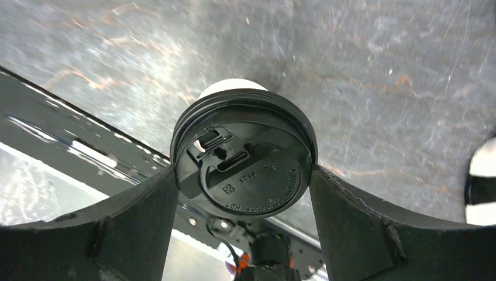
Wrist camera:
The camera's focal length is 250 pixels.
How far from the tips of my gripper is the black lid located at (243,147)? roughly 2.3 cm
